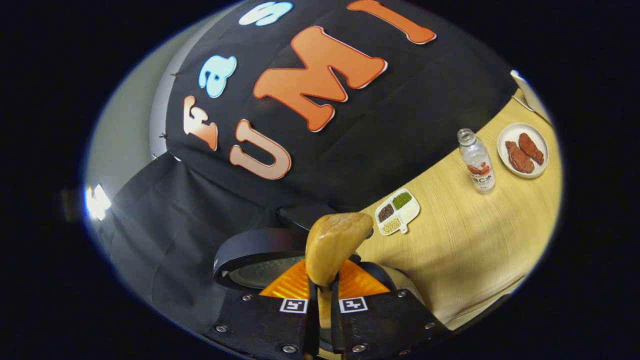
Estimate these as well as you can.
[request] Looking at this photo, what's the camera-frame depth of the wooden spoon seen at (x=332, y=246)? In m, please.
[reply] Approx. 0.085 m.
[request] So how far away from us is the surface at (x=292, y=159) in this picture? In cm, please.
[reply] Approx. 63.3 cm.
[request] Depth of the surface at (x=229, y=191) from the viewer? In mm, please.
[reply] Approx. 911 mm.
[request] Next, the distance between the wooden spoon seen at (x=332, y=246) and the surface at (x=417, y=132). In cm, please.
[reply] Approx. 53.7 cm.
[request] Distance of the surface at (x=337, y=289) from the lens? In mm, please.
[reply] Approx. 84 mm.
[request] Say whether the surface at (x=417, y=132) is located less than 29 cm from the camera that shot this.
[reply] No.
